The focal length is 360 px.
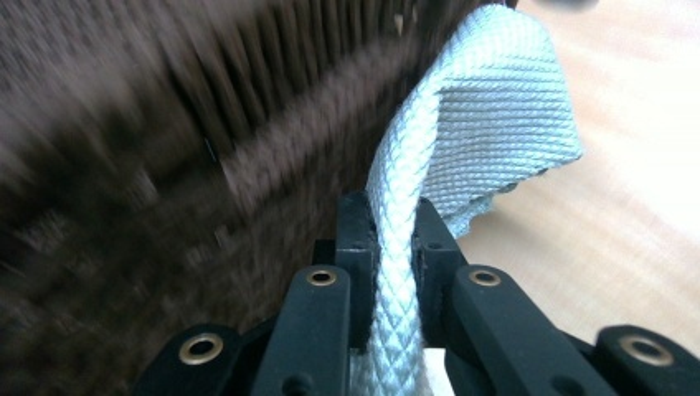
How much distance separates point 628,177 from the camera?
0.183m

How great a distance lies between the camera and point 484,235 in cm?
17.0

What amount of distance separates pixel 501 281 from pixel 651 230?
0.496 ft

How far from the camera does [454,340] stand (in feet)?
0.238

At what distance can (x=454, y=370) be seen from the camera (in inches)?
2.81

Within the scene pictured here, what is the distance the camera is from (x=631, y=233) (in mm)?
168

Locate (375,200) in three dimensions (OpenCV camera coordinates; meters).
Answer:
(0.007, 0.001, 0.093)

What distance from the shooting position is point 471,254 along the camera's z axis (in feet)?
0.543

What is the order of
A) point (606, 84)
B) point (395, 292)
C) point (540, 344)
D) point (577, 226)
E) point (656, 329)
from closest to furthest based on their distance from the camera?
point (540, 344) → point (395, 292) → point (656, 329) → point (577, 226) → point (606, 84)

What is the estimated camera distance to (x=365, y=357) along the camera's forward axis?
0.253 ft

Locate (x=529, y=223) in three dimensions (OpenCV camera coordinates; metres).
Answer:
(0.087, 0.013, 0.172)

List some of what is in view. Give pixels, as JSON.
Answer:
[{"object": "pale woven cloth", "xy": [496, 108]}]

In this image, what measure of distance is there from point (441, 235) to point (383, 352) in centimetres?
2.9

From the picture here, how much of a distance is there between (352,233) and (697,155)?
213 millimetres

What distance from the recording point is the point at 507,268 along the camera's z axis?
16.2cm

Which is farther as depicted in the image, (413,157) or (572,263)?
(572,263)

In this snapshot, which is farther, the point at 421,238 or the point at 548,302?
the point at 548,302

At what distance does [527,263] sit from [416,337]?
109mm
